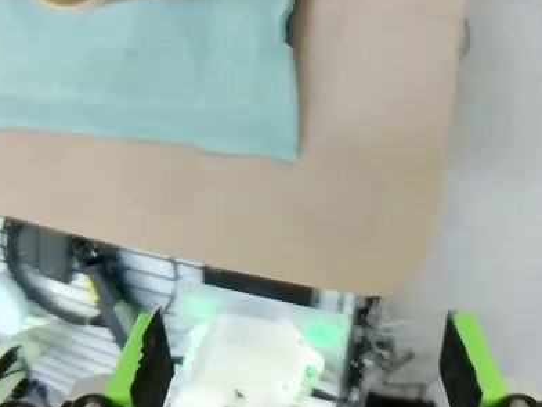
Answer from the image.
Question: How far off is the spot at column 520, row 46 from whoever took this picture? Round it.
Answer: About 1.11 m

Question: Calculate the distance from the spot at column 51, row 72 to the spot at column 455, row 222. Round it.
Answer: About 1.15 m

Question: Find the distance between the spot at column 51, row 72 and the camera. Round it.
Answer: About 0.44 m

